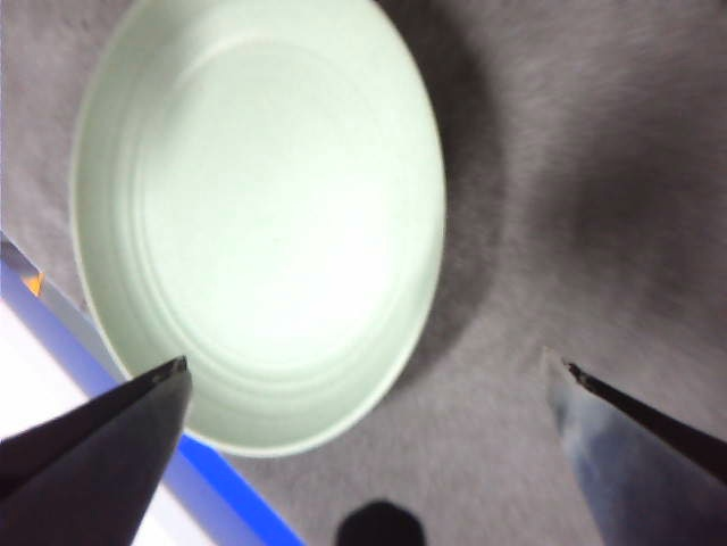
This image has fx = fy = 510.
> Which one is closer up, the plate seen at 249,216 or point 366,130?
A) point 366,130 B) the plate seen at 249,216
A
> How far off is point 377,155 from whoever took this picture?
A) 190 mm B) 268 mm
A
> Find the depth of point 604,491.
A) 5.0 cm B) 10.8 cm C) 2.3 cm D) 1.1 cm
B
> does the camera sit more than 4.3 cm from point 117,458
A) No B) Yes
B
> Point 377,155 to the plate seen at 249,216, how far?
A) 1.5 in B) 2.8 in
B
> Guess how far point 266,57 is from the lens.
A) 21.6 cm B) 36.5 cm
A
